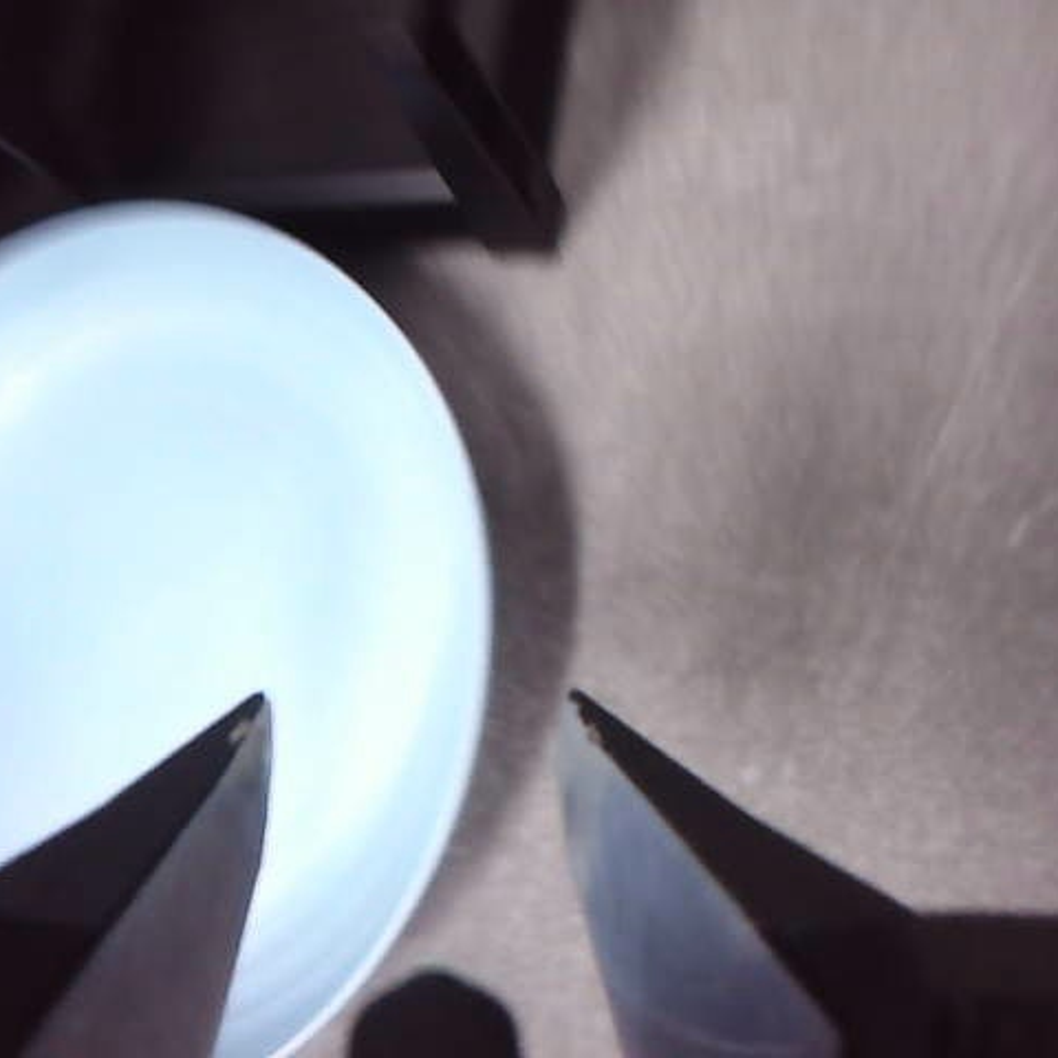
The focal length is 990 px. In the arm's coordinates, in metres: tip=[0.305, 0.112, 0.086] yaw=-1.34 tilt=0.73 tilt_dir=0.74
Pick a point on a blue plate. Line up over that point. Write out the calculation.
Blue plate: pixel (126, 607)
Where the gripper would land: (568, 742)
Offset right in the picture ≈ -0.116 m
Offset up in the picture ≈ 0.034 m
Picture right, in the arm's axes = (cos(yaw), sin(yaw)) = (cos(-1.34), sin(-1.34)) = (0.229, -0.973)
Picture up, in the arm's axes = (-sin(yaw), cos(yaw)) = (0.973, 0.229)
Move = offset right × picture right + offset up × picture up = -0.116 × (0.229, -0.973) + 0.034 × (0.973, 0.229) = (0.007, 0.121) m
New position = tip + move = (0.305, 0.112) + (0.007, 0.121) = (0.312, 0.233) m
Length of the move = √(0.007² + 0.121²) = 0.121 m
Already lined up (within 0.02 m)? 0.121 ≥ 0.02, so no
